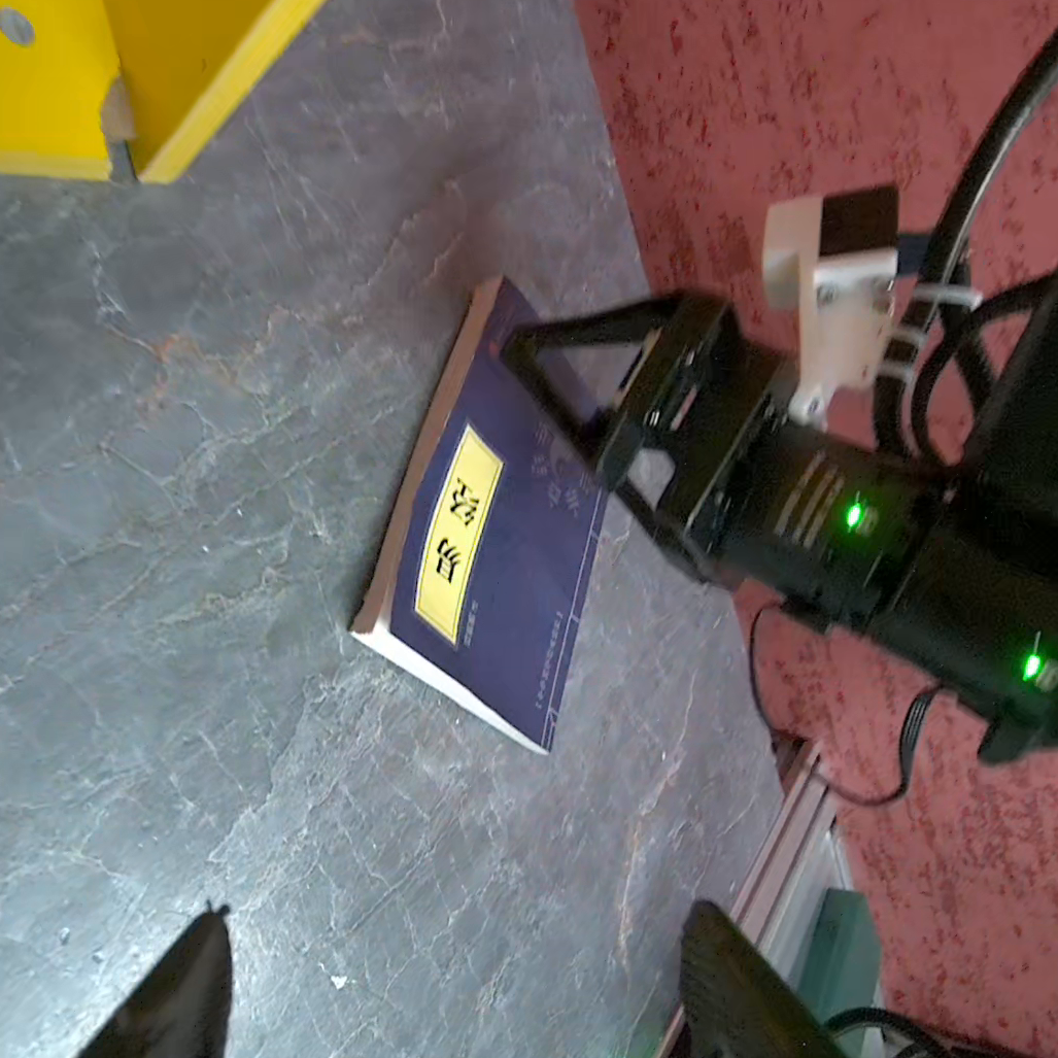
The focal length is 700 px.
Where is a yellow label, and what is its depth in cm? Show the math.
Position in the image: (462, 508)
Edges: (432, 626), (480, 438)
Size in pixels = sqrt((480 - 432)^2 + (626 - 438)^2) = 194 px
Physical size: about 8.8 cm
Distance from the camera = focal length * physical size / size in pixels = 700 * 8.8 / 194 = 31.8 cm
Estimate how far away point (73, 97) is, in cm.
21.6
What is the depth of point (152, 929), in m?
0.219
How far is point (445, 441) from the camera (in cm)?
31.2
